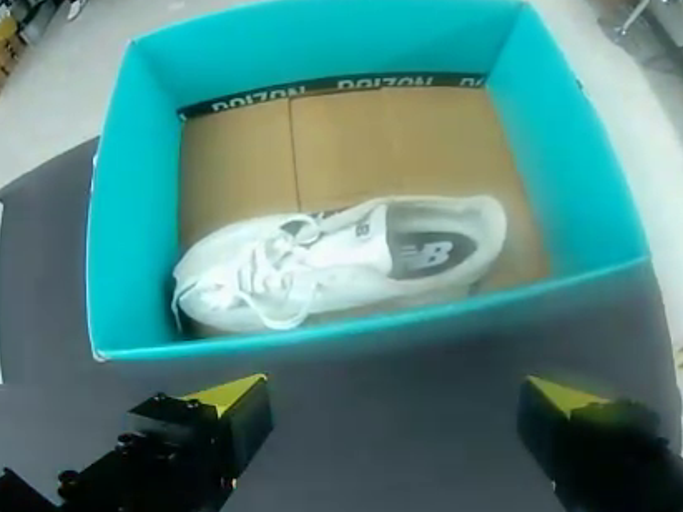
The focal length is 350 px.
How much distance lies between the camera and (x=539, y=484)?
0.28 m

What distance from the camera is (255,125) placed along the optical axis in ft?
1.26

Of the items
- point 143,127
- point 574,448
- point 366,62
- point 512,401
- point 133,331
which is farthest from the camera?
point 366,62

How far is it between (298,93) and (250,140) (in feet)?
0.27

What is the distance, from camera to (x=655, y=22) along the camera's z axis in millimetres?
1421

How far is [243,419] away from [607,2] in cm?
299.5

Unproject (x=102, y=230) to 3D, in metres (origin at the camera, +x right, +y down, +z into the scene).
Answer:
(-0.177, -0.018, 0.213)

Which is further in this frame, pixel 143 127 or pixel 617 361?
pixel 617 361

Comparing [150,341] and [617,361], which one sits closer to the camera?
[150,341]

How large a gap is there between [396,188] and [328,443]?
271mm

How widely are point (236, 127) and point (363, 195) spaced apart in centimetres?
17.3

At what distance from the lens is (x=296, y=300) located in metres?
0.26

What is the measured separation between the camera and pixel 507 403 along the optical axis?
0.31 metres

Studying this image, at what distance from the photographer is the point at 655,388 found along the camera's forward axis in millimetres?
296

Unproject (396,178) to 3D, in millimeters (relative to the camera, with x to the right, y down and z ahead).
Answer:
(58, -83, 369)

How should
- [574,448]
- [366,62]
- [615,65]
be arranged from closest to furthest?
[574,448] → [366,62] → [615,65]

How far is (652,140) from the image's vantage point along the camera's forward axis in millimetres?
1245

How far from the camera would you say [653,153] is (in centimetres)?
122.4

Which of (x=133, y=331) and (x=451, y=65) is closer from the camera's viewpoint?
(x=133, y=331)

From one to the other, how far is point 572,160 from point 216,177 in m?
0.37

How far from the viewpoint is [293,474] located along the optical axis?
0.30 meters

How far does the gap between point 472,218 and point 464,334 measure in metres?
0.14

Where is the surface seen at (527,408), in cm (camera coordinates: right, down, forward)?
(5.5, 4.7, 8.9)
